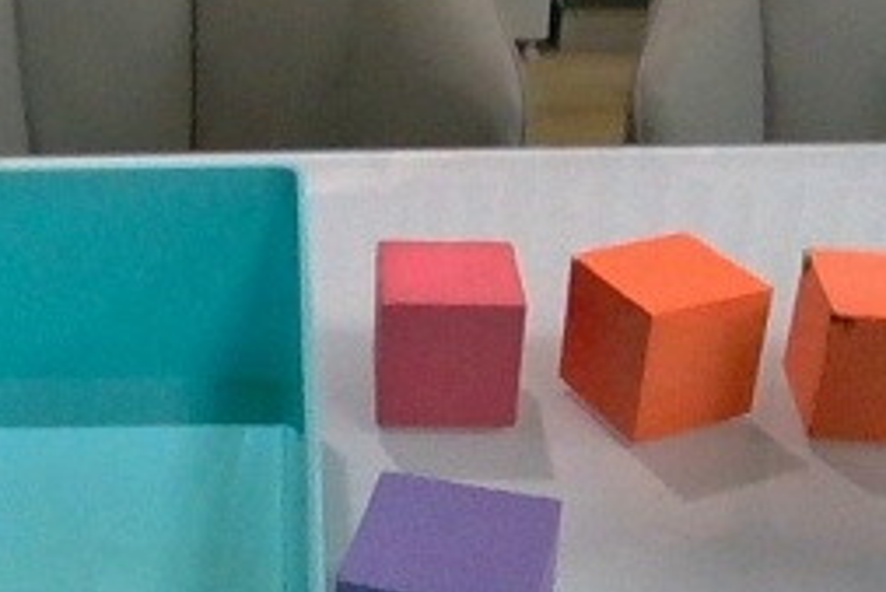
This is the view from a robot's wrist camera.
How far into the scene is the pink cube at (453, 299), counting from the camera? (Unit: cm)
Around 56.1 cm

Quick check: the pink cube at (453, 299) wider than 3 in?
No

